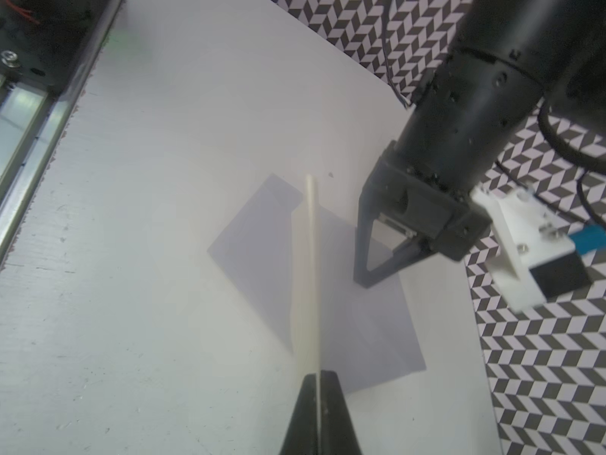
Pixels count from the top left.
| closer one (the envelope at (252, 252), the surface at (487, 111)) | surface at (487, 111) |
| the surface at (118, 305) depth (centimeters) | 23.1 |
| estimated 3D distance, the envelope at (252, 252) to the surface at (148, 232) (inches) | 4.8 |
